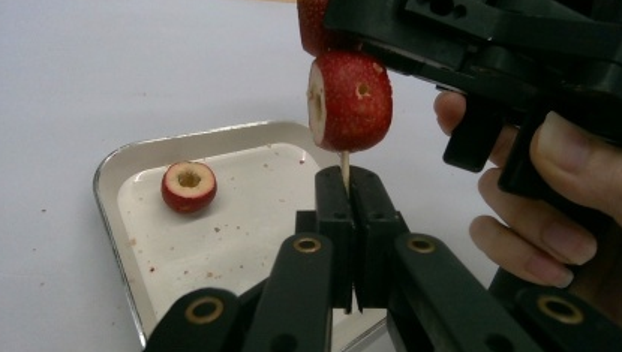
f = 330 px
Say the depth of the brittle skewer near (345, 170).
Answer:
The camera is 9.8 centimeters from the brittle skewer near (345, 170).
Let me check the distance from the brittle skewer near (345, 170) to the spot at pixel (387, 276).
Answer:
They're about 3.4 centimeters apart.
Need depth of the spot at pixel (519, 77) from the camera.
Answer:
The camera is 8.5 centimeters from the spot at pixel (519, 77).
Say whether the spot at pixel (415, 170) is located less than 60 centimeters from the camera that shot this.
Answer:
yes
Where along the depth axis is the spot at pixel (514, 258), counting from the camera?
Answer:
About 12.0 centimeters.
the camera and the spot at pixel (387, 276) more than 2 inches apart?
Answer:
yes
